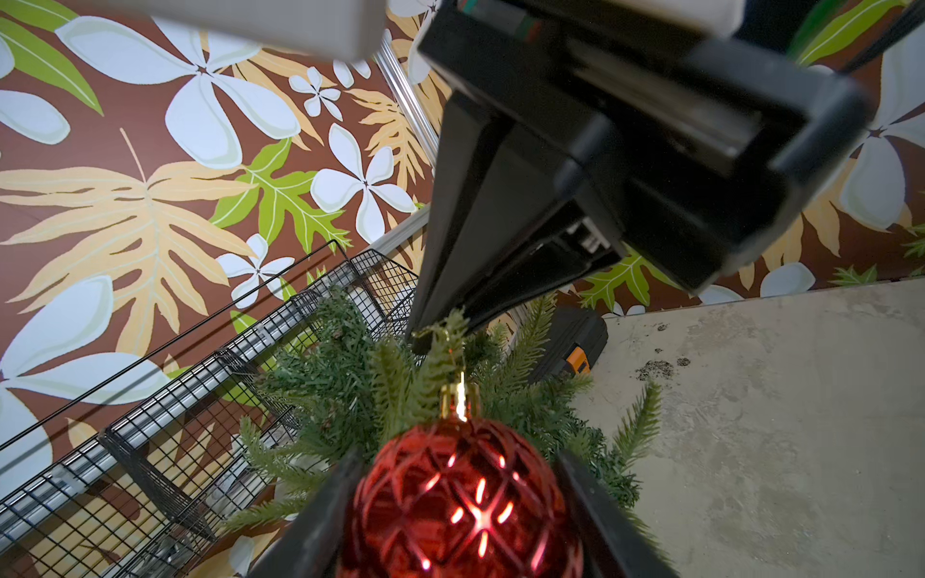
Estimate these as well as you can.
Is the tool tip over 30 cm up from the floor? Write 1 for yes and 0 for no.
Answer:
1
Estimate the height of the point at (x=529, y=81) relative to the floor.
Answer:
It's 43.2 cm up.
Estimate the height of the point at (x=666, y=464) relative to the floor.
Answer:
It's 0.0 cm up.
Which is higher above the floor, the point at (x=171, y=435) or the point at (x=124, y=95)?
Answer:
It's the point at (x=124, y=95).
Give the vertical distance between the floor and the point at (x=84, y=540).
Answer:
Its height is 32.3 cm.
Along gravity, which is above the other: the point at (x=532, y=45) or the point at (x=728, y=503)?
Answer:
It's the point at (x=532, y=45).
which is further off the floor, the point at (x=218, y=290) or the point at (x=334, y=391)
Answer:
It's the point at (x=218, y=290).
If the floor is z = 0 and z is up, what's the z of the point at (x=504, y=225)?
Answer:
Its height is 40.8 cm.
